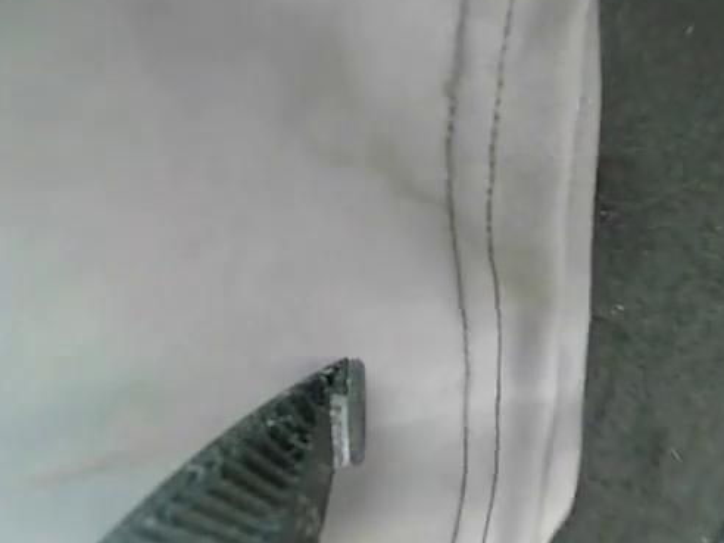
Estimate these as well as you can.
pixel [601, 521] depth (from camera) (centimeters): 17
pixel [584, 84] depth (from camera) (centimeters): 14
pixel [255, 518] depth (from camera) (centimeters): 9
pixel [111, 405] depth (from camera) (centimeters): 16
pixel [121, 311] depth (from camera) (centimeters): 15
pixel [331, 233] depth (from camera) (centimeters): 15
